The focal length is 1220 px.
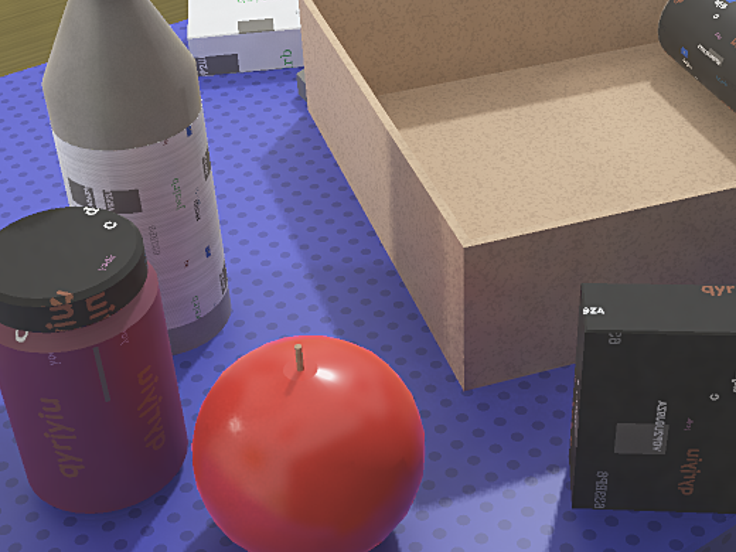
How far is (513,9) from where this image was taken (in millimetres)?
714

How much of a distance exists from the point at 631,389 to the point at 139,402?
0.577 ft

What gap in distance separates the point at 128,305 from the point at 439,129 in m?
0.302

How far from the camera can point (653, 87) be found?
713mm

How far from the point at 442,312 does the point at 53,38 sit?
1.910ft

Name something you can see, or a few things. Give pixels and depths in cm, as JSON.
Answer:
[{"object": "box", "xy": [667, 395], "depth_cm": 42.2}, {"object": "jar", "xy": [82, 357], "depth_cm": 41.8}]

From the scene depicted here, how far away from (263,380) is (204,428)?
1.07 inches

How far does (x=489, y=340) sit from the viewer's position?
1.652 ft

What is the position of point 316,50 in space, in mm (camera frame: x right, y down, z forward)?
(-28, -122, 657)

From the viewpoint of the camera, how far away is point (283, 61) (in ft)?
2.481

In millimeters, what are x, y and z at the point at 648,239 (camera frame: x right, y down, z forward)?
(115, -15, 498)

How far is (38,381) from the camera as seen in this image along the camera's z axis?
42.4cm

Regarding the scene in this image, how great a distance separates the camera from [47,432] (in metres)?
0.439

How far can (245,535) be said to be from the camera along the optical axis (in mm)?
413

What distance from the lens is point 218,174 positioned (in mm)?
664
